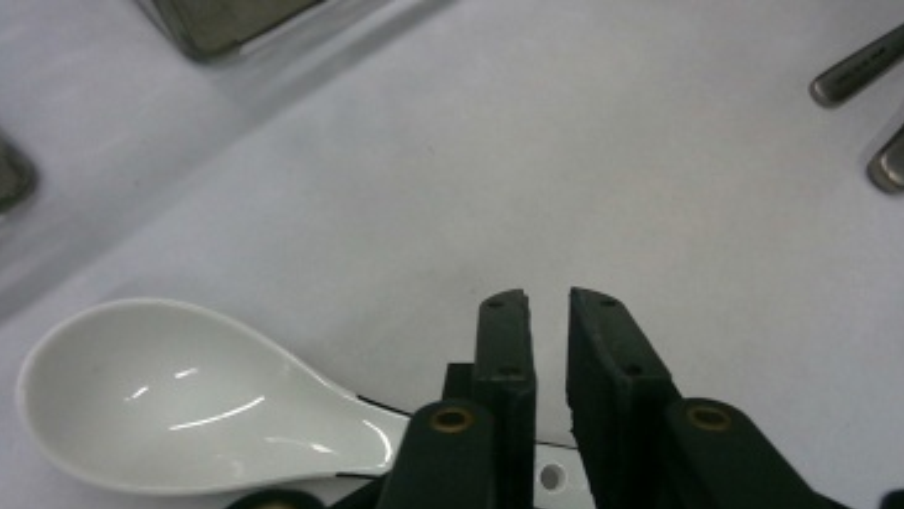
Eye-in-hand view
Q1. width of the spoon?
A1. About 0.041 metres across.

